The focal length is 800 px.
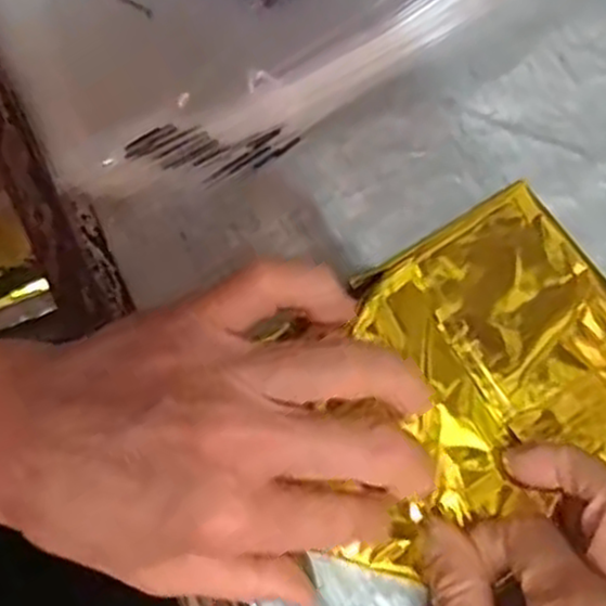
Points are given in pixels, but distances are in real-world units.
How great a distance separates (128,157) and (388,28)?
0.136 metres

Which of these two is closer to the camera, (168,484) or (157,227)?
(168,484)

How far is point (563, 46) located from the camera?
38.6 centimetres

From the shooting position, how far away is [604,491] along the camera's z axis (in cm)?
30.1

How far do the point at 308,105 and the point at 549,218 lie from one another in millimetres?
121

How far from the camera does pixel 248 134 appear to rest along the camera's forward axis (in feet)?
1.213

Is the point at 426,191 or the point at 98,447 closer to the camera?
the point at 98,447

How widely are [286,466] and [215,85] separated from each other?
19.3 centimetres

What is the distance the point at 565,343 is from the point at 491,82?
12.6cm

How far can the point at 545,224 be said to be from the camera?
365 millimetres

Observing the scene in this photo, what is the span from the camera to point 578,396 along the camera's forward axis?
34.8cm

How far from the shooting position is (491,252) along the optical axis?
359 mm

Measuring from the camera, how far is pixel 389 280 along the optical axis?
0.350 m

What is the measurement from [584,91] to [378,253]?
0.127m

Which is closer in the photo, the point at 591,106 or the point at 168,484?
the point at 168,484

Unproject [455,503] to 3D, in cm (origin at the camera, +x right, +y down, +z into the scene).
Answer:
(6.1, 8.1, 33.9)

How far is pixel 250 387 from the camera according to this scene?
0.251m

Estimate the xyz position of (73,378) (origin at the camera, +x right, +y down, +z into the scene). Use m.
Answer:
(-0.075, 0.024, 0.258)

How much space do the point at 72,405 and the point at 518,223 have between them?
214mm

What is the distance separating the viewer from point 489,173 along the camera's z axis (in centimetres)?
37.2

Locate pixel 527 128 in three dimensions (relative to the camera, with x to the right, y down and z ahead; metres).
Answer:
(0.105, -0.082, 0.377)
